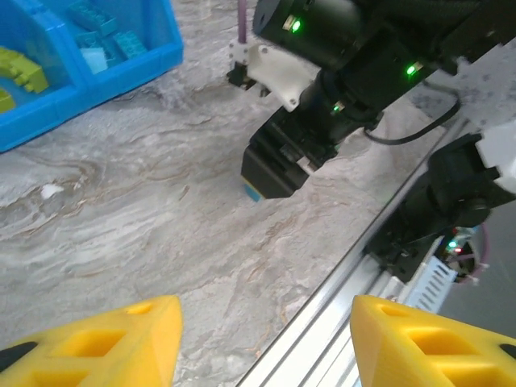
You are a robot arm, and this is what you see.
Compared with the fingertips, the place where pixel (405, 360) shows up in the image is lower.
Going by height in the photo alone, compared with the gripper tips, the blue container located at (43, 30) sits higher.
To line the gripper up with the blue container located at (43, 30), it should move 23.5 cm to the left and 8.5 cm up.
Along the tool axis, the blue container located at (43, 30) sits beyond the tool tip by 30.2 cm.
